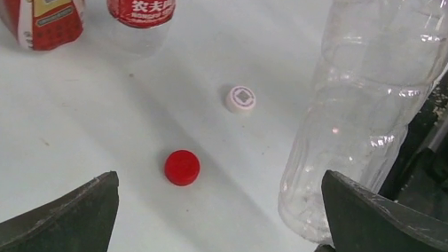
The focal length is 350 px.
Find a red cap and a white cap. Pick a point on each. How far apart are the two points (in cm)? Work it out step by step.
Red cap: pixel (183, 164), depth ≈ 31.1 cm
White cap: pixel (240, 99), depth ≈ 36.2 cm
Offset across the image ≈ 8.4 cm
Depth offset = 36.2 - 31.1 = 5.1 cm
Total distance = √(offset across the image² + depth offset²) = √(8.4² + 5.1²) = 9.8 cm
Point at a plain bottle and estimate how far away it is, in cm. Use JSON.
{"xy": [396, 13], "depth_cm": 15.0}
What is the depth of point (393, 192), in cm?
37.6
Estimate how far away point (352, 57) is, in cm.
16.6
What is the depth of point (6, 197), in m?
0.268
